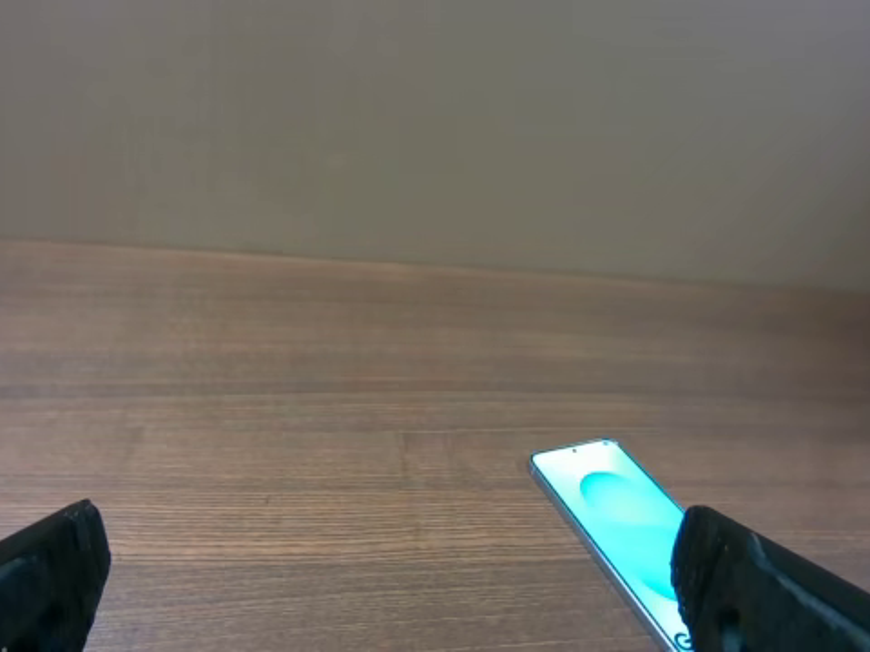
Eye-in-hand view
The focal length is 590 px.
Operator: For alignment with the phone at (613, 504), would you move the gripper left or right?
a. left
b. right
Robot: b. right
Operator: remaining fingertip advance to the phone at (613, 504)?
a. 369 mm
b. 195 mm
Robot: b. 195 mm
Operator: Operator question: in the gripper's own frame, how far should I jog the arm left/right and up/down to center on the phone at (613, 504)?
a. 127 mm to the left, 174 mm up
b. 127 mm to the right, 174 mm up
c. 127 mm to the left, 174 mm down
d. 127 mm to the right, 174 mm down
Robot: d. 127 mm to the right, 174 mm down
